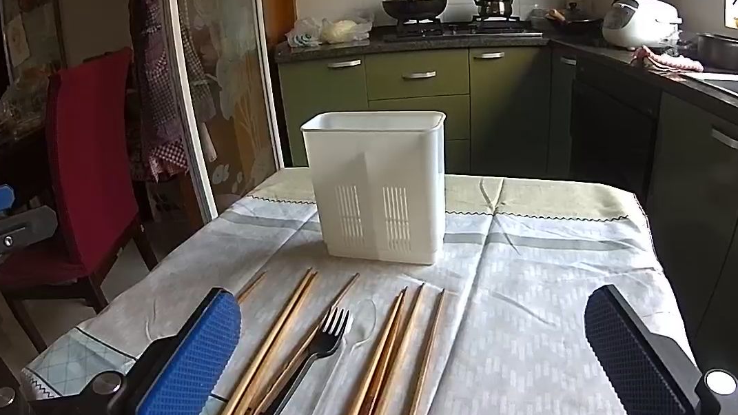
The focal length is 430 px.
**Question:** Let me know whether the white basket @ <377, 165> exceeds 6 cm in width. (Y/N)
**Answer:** Y.

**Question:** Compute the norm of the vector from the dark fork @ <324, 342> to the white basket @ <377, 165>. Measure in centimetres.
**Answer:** Around 17.8 cm.

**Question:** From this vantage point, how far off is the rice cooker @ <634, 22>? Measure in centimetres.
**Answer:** Around 138.0 cm.

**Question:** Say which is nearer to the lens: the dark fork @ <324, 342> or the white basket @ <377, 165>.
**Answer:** The dark fork.

